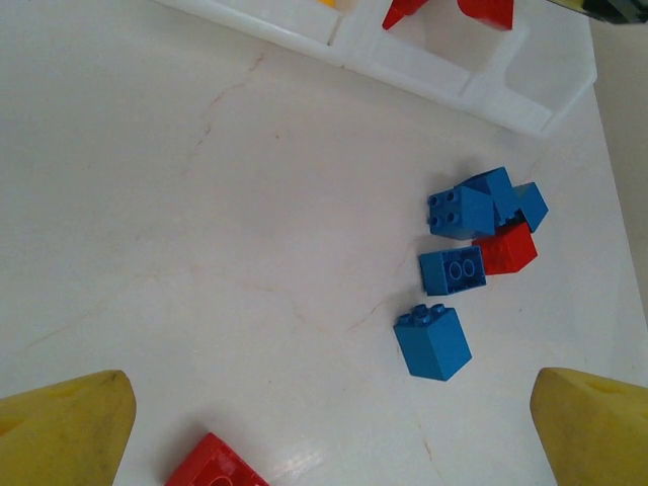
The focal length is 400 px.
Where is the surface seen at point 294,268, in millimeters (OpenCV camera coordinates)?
(-18, 16, 242)

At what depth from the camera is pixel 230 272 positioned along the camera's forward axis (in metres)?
0.219

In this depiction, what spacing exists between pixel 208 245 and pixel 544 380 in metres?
0.171

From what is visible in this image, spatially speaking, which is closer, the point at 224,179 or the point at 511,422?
the point at 224,179

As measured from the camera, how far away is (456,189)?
295 millimetres

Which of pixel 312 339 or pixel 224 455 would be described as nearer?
pixel 224 455

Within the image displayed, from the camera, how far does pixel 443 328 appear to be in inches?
10.30

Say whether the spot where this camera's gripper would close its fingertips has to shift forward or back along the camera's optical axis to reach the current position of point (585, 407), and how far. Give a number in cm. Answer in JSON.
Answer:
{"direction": "back", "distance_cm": 1.8}

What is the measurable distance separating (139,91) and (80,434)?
0.595 ft

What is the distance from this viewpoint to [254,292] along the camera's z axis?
0.740ft

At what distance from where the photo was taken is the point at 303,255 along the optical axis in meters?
0.247

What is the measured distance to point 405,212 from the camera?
0.302m

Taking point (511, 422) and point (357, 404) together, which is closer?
point (357, 404)

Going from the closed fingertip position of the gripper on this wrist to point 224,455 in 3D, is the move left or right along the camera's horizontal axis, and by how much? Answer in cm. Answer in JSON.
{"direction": "left", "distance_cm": 4.8}

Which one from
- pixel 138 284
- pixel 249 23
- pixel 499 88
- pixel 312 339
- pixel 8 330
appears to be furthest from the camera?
pixel 499 88

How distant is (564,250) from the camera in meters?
0.429

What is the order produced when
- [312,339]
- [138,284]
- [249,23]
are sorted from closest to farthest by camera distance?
[138,284], [249,23], [312,339]

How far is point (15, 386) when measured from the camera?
16.2 cm

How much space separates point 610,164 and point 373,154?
0.430 metres

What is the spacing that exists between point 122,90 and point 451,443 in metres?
0.315

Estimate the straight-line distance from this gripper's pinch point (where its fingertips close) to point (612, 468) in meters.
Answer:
0.055

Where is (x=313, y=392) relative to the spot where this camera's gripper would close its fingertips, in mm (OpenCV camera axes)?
(-8, 55, 143)

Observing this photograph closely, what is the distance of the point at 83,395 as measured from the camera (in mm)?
78

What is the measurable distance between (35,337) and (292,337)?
124 mm

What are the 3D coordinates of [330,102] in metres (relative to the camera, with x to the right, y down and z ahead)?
(0.004, -0.097, 0.277)

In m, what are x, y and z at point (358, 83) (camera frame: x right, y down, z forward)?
(0.026, -0.118, 0.295)

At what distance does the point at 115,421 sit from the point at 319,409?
16.7cm
